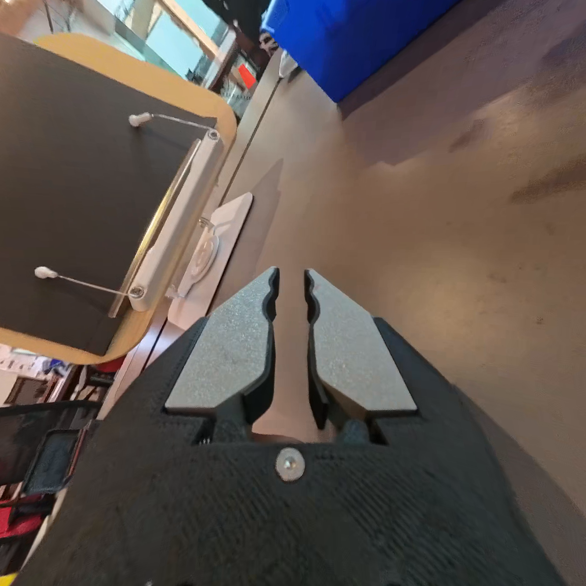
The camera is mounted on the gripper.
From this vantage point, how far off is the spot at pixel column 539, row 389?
roughly 9.0cm
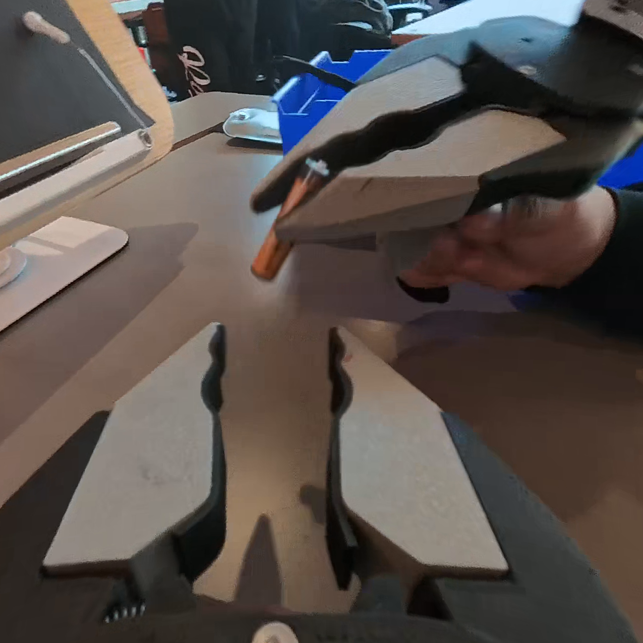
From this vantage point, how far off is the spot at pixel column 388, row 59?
roughly 17.8cm
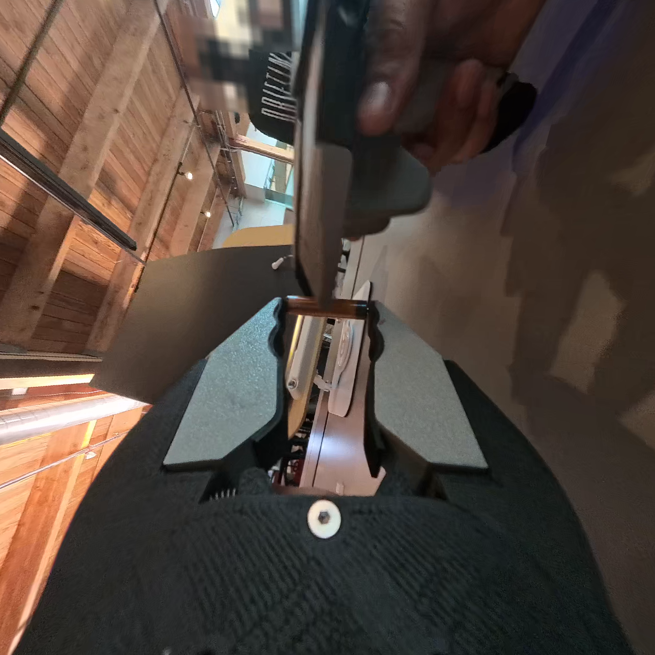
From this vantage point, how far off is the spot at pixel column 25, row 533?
roughly 328.7cm
